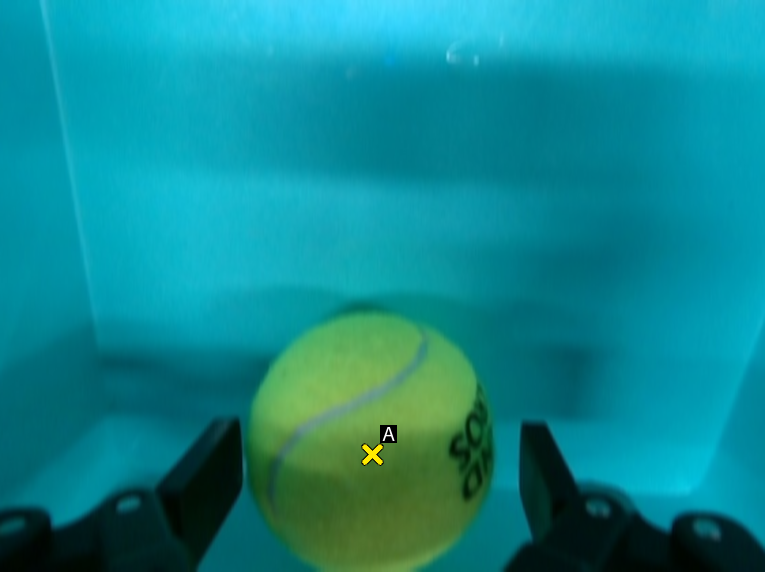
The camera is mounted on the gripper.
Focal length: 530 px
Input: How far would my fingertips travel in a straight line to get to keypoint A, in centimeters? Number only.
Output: 3.7
